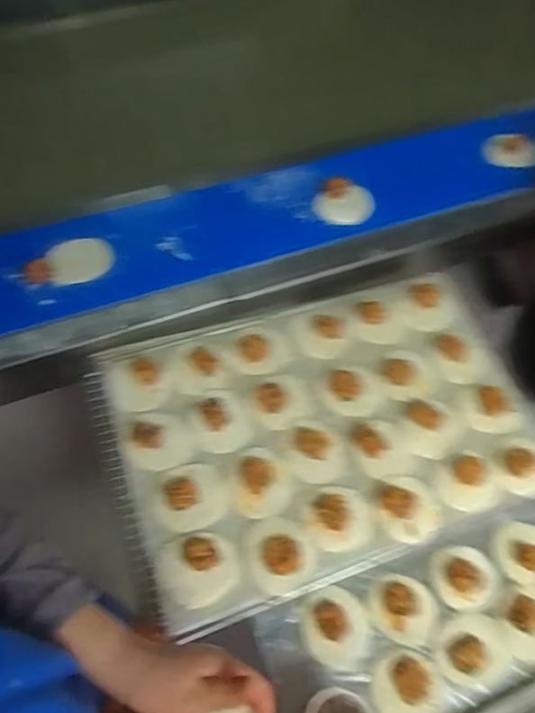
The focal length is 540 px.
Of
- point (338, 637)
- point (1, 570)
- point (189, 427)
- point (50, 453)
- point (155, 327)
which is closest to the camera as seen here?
point (1, 570)

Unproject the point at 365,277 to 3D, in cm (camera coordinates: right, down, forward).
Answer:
(17.2, -13.9, 95.1)

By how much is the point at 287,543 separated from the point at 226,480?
118 millimetres

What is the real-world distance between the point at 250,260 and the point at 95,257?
258mm

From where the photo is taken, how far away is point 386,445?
767mm

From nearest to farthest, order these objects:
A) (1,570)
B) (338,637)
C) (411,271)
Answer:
(1,570)
(338,637)
(411,271)

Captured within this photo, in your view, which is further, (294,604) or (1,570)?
(294,604)

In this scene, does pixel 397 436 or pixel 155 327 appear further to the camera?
pixel 155 327

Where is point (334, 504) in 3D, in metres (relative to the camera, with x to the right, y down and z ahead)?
(0.088, 0.193, 0.705)

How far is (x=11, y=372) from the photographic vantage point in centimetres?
82.2

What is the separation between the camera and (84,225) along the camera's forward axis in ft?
3.071

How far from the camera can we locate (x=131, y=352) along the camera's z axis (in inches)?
33.59

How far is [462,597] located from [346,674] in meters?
0.187

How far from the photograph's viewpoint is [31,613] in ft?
1.365

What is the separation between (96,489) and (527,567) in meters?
1.060

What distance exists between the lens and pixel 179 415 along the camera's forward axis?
778 millimetres

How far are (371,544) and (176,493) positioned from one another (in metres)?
0.266

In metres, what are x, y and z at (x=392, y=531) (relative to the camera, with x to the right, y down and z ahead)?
(0.165, 0.231, 0.711)

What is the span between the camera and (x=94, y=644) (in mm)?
421

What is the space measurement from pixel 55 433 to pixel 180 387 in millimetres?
784

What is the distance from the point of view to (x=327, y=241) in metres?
0.973

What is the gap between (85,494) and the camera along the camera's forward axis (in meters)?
1.411

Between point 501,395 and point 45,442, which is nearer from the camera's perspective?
point 501,395
